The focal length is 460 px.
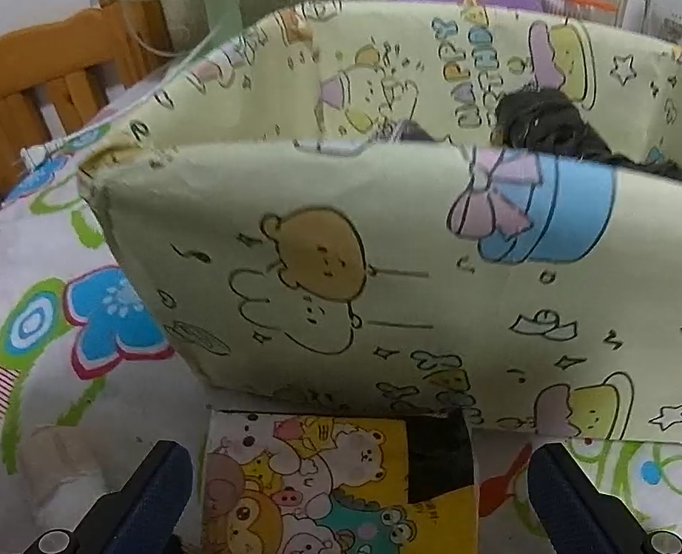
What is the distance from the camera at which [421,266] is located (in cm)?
8.5

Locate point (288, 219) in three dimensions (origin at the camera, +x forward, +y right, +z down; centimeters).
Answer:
(8.3, -1.0, -1.1)

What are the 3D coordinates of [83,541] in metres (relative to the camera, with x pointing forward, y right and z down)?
(0.067, -0.051, 0.050)

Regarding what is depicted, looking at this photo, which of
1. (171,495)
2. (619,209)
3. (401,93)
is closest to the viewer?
(619,209)

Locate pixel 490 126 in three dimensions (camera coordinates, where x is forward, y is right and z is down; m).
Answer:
(0.206, 0.072, -0.075)

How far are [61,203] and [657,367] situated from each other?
355mm

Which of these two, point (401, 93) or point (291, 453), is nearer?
point (291, 453)

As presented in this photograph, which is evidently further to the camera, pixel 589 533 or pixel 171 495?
pixel 171 495

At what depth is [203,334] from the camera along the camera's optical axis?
0.12 metres

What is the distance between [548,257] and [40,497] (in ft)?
0.55

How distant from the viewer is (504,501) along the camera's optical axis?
12.1cm

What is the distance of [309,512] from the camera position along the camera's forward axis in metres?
0.10

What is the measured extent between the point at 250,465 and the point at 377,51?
0.18 metres

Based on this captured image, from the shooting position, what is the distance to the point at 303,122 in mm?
212

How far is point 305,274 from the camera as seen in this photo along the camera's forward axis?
9.4 cm

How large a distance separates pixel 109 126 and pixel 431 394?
0.40m

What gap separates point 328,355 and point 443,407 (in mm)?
39

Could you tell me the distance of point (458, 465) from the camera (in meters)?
0.11

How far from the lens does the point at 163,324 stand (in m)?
0.13

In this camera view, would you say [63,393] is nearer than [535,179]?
No

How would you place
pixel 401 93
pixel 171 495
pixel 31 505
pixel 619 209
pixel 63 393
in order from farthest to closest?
1. pixel 401 93
2. pixel 63 393
3. pixel 31 505
4. pixel 171 495
5. pixel 619 209

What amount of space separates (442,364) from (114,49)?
0.62 metres

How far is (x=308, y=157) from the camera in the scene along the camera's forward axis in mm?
78
